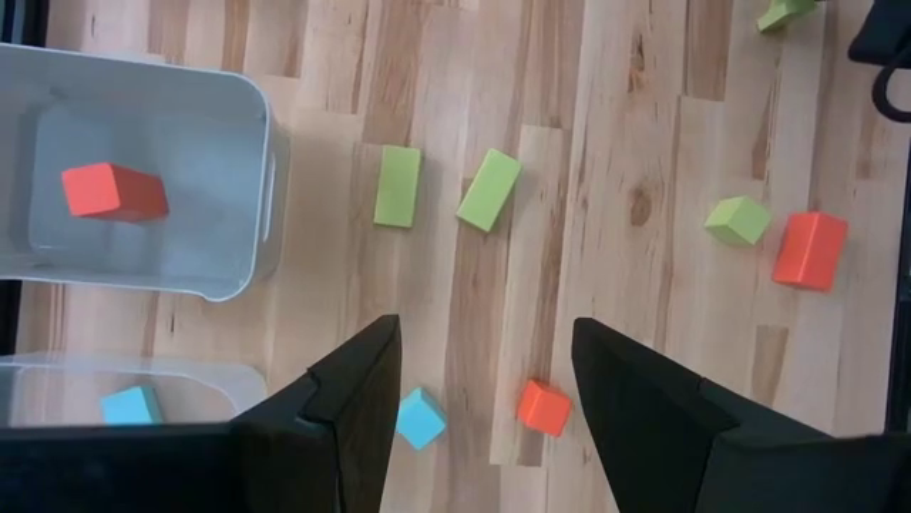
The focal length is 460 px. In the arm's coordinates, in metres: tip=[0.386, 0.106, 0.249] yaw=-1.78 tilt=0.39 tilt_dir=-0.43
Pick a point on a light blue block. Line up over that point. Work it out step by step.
Light blue block: pixel (131, 405)
Where the gripper would land: (445, 294)
Offset right in the image: about -0.224 m
Offset up in the image: about -0.075 m
Image right, in the arm's axes = (cos(yaw), sin(yaw)) = (cos(-1.78), sin(-1.78)) = (-0.208, -0.978)
Image up, in the arm's axes = (-sin(yaw), cos(yaw)) = (0.978, -0.208)
Move = offset right * image right + offset up * image up = -0.224 * (-0.208, -0.978) + (-0.075) * (0.978, -0.208) = (-0.027, 0.235) m
Target = tip + move = (0.386, 0.106) + (-0.027, 0.235) = (0.359, 0.341) m
Distance to move = sqrt((-0.027)^2 + 0.235^2) = 0.237 m
Lined up to begin with (within 0.02 m)? 0.237 >= 0.02, so no
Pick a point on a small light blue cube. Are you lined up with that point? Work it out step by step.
Small light blue cube: pixel (422, 419)
Where the gripper would land: (445, 294)
Offset right in the image: about -0.019 m
Offset up in the image: about -0.090 m
Image right, in the arm's axes = (cos(yaw), sin(yaw)) = (cos(-1.78), sin(-1.78)) = (-0.208, -0.978)
Image up, in the arm's axes = (-sin(yaw), cos(yaw)) = (0.978, -0.208)
Move = offset right * image right + offset up * image up = -0.019 * (-0.208, -0.978) + (-0.090) * (0.978, -0.208) = (-0.084, 0.037) m
Target = tip + move = (0.386, 0.106) + (-0.084, 0.037) = (0.302, 0.143) m
Distance to move = sqrt((-0.084)^2 + 0.037^2) = 0.092 m
Lined up (within 0.02 m)? 0.092 >= 0.02, so no
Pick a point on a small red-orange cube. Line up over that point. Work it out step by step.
Small red-orange cube: pixel (545, 406)
Where the gripper would land: (445, 294)
Offset right in the image: about 0.074 m
Offset up in the image: about -0.084 m
Image right, in the arm's axes = (cos(yaw), sin(yaw)) = (cos(-1.78), sin(-1.78)) = (-0.208, -0.978)
Image up, in the arm's axes = (-sin(yaw), cos(yaw)) = (0.978, -0.208)
Move = offset right * image right + offset up * image up = 0.074 * (-0.208, -0.978) + (-0.084) * (0.978, -0.208) = (-0.098, -0.055) m
Target = tip + move = (0.386, 0.106) + (-0.098, -0.055) = (0.288, 0.051) m
Distance to move = sqrt((-0.098)^2 + (-0.055)^2) = 0.112 m
Lined up to begin with (within 0.02 m)? 0.112 >= 0.02, so no
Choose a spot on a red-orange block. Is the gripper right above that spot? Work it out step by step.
Red-orange block: pixel (817, 230)
Where the gripper would land: (445, 294)
Offset right in the image: about 0.300 m
Offset up in the image: about 0.048 m
Image right, in the arm's axes = (cos(yaw), sin(yaw)) = (cos(-1.78), sin(-1.78)) = (-0.208, -0.978)
Image up, in the arm's axes = (-sin(yaw), cos(yaw)) = (0.978, -0.208)
Move = offset right * image right + offset up * image up = 0.300 * (-0.208, -0.978) + 0.048 * (0.978, -0.208) = (-0.015, -0.303) m
Target = tip + move = (0.386, 0.106) + (-0.015, -0.303) = (0.371, -0.197) m
Distance to move = sqrt((-0.015)^2 + (-0.303)^2) = 0.303 m
Lined up (within 0.02 m)? 0.303 >= 0.02, so no
